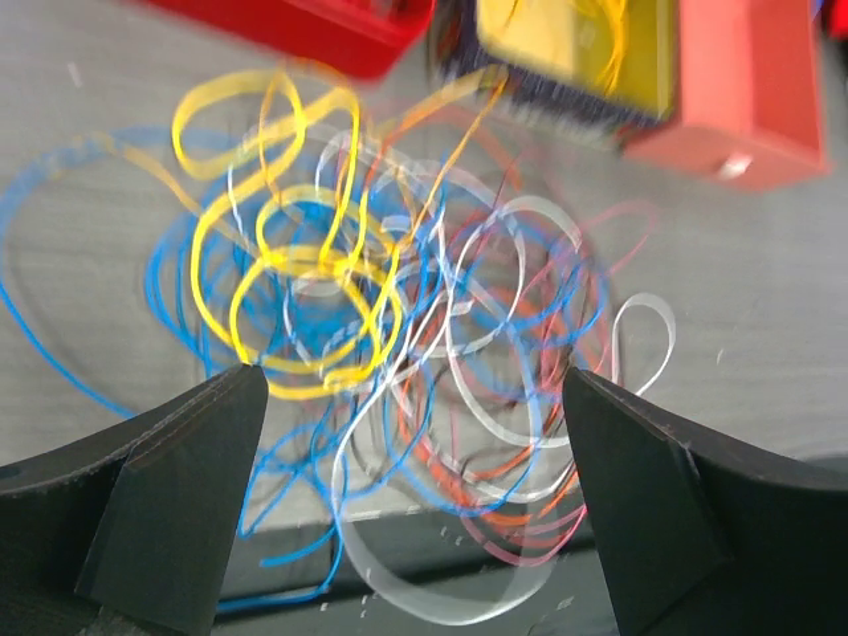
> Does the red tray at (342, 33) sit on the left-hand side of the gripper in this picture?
Yes
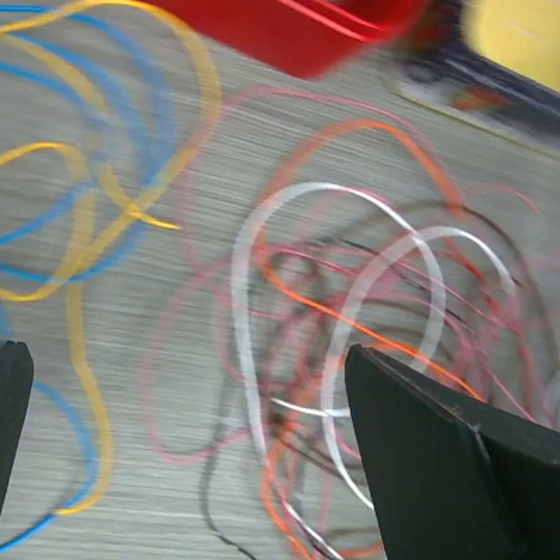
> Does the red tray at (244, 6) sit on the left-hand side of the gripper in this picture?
No
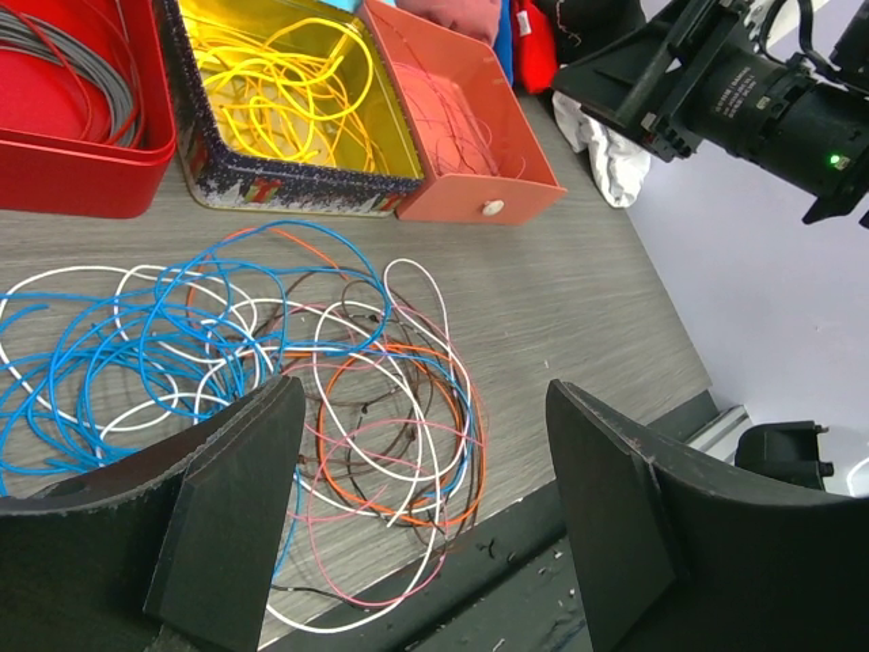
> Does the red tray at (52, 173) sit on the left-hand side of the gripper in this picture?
Yes
